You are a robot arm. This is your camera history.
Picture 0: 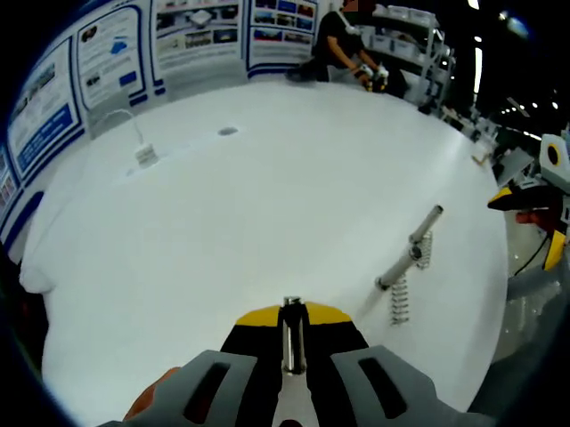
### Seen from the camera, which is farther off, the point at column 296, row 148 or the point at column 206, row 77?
Looks like the point at column 206, row 77.

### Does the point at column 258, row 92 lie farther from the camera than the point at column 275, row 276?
yep

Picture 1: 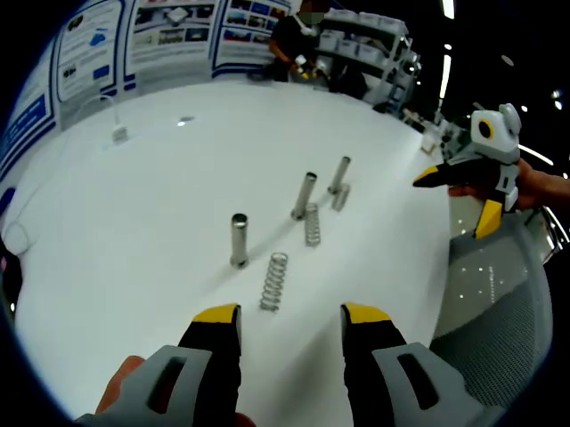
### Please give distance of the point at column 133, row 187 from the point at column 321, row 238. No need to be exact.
That's roughly 25 centimetres.

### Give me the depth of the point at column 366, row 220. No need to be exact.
The point at column 366, row 220 sits about 24 centimetres away.

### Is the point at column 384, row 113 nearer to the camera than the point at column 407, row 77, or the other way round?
Looks like the point at column 384, row 113.

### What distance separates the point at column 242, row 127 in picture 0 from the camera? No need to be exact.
Roughly 37 centimetres.

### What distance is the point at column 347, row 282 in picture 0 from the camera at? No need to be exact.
The point at column 347, row 282 in picture 0 sits about 16 centimetres away.

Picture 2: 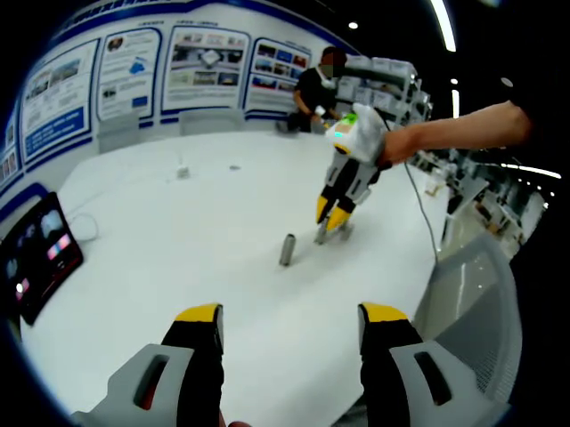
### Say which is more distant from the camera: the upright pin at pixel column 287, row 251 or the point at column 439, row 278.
That would be the point at column 439, row 278.

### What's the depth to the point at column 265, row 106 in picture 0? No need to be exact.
Close to 48 centimetres.

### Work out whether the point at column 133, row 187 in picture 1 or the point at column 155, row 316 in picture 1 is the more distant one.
The point at column 133, row 187 in picture 1.

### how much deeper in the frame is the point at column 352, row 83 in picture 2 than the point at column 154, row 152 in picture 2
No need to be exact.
The gap is 154 centimetres.

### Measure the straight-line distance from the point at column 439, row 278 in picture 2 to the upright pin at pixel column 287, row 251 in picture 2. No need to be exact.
It's about 36 centimetres.

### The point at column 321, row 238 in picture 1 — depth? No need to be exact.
Its depth is about 20 centimetres.

